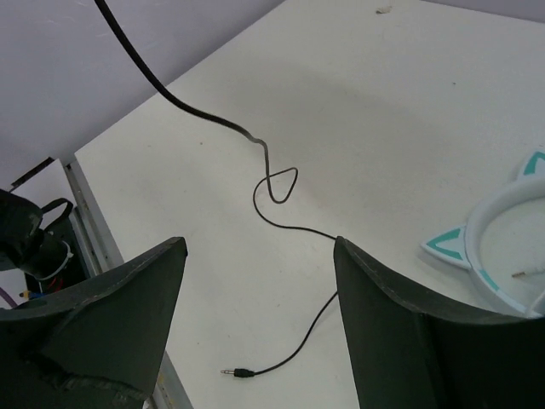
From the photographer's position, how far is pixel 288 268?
0.400m

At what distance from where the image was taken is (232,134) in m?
0.580

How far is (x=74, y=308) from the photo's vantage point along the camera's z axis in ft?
0.231

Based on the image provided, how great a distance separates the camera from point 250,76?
66.6 cm

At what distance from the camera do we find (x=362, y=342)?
105 millimetres

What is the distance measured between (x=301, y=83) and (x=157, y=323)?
0.562 meters

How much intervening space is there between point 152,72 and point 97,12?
0.149 metres

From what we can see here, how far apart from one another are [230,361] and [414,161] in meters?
0.330

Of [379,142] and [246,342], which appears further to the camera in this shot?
[379,142]

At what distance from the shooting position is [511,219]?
34.9cm

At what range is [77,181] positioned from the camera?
0.677 metres

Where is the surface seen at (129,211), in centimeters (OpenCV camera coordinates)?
(-23.8, 0.4, 55.0)

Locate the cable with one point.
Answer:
[283,227]

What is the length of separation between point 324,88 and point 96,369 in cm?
56.8

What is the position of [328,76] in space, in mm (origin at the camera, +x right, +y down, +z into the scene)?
(98, -235, 587)

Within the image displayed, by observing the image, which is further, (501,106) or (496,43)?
(496,43)

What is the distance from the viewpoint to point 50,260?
483 mm

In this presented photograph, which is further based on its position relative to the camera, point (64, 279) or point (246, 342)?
point (64, 279)
